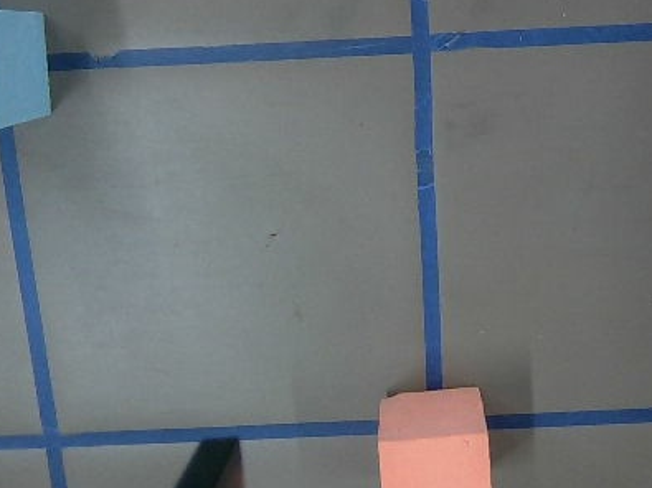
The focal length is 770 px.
alignment offset from the tool axis to the block located at (434, 462): left: 0.001 m, then down: 0.130 m
fingers to the block located at (434, 462) forward along the gripper's axis: 0.252 m
